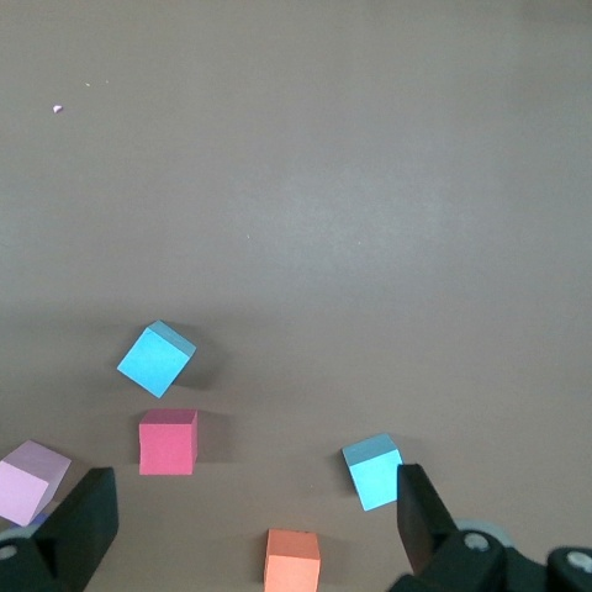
the pink block at (167, 431) distance from fingertips (m) = 0.410
the cyan cube at (160, 352) distance from viewpoint (m) = 0.530
the cyan cube at (160, 352) left or right of hand = left
